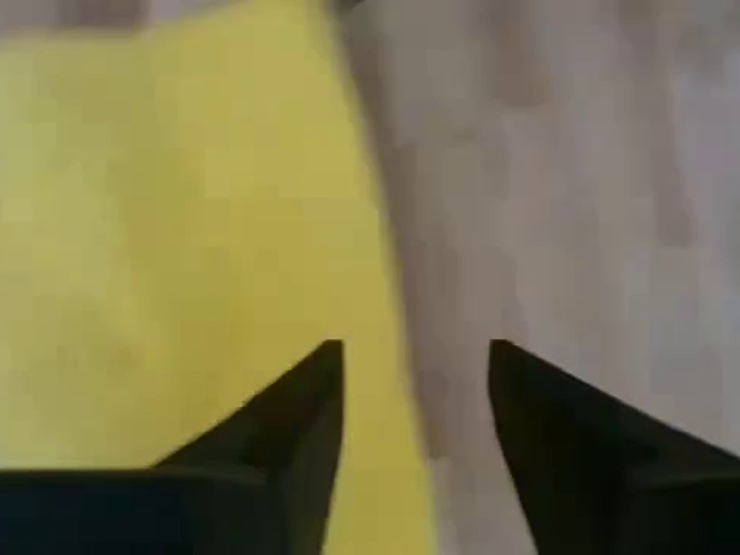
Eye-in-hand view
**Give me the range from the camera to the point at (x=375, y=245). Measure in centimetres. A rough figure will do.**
20 centimeters.

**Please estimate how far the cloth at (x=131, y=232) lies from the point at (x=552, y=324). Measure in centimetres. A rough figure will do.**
17 centimeters.

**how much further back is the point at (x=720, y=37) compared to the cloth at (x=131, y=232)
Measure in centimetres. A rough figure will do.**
9 centimeters.

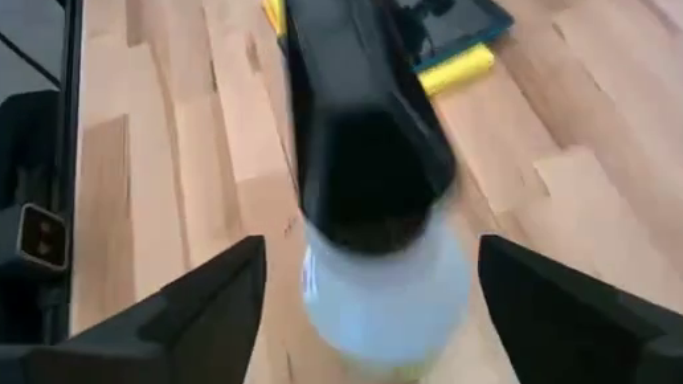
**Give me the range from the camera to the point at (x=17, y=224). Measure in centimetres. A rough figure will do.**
30 centimeters.

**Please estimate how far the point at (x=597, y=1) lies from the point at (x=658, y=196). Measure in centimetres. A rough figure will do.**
20 centimeters.

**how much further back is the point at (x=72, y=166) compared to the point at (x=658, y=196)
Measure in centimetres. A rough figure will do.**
8 centimeters.

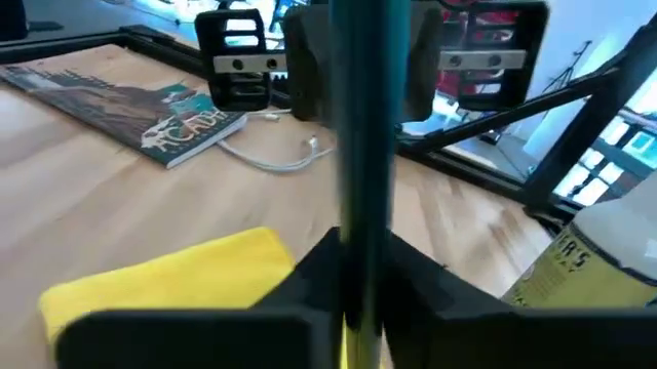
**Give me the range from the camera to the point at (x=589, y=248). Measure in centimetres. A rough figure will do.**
23 centimeters.

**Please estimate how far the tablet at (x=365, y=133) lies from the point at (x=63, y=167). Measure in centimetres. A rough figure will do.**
30 centimeters.

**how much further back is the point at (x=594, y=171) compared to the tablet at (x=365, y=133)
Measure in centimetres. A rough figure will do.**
257 centimeters.

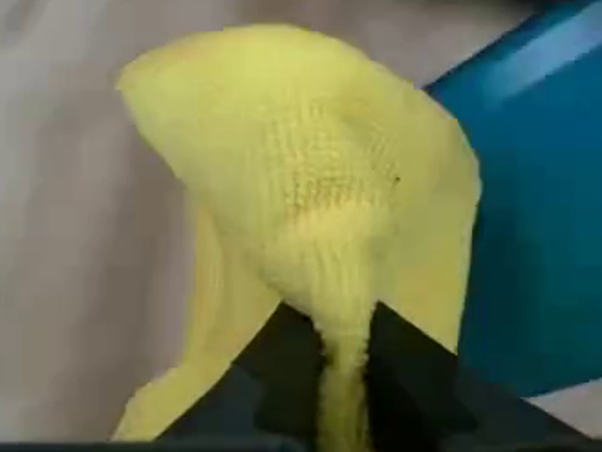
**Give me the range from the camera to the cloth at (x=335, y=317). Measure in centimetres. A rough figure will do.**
9 centimeters.

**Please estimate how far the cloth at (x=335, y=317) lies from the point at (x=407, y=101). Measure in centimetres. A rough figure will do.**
5 centimeters.

